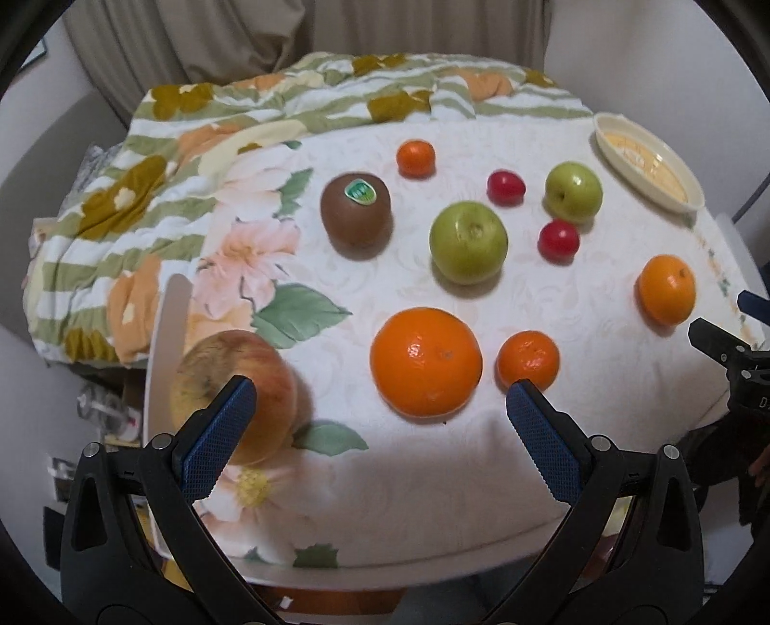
Which of the big orange at (426, 361) or the kiwi could the wrist camera touch with a shorter straight move? Format: JSON
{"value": "the big orange"}
Of the statements the big orange at (426, 361) is nearer or the kiwi is nearer, regarding closeness to the lens, which one is an error? Format: JSON
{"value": "the kiwi is nearer"}
Starting a slow upward pan at the bottom of the picture, which would a viewer see before the other: the big orange at (426, 361) or the kiwi? Format: JSON
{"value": "the big orange"}
